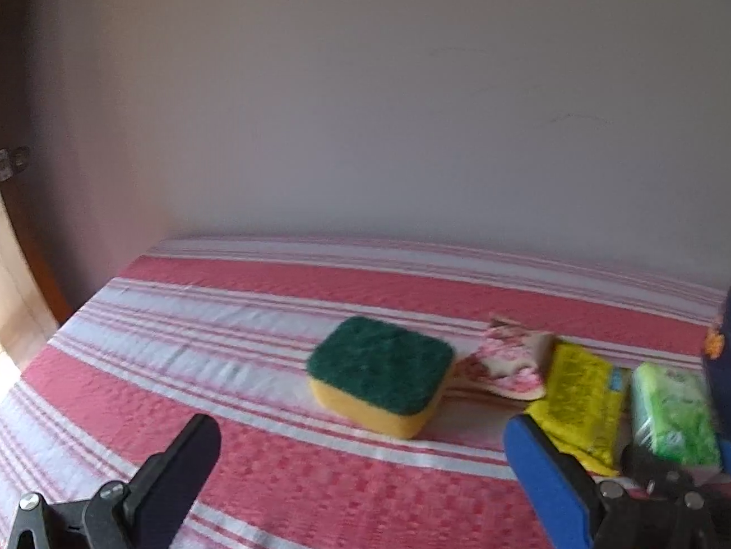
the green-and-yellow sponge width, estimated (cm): 8
